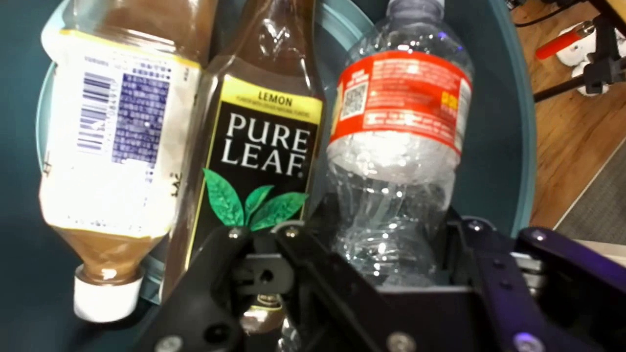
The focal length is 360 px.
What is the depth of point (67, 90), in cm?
15.7
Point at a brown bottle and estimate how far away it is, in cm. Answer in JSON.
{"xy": [253, 150], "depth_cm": 17.3}
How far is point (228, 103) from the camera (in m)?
0.170
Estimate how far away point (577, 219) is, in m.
1.336
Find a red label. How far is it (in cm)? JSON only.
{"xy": [403, 89], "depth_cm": 13.8}
